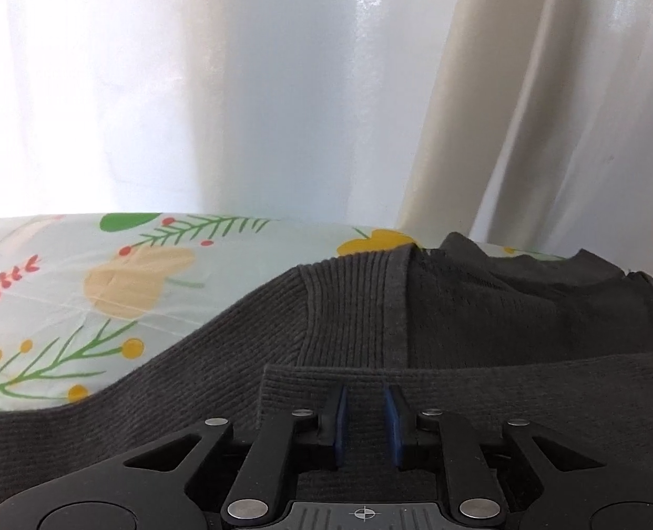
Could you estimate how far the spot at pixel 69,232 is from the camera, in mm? 286 mm
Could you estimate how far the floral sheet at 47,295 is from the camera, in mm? 226 mm
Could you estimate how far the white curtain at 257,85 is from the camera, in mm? 264 mm
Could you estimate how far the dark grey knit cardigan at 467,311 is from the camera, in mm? 205 mm
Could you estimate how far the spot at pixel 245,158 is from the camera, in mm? 299 mm
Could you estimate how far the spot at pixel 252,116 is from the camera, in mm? 280 mm
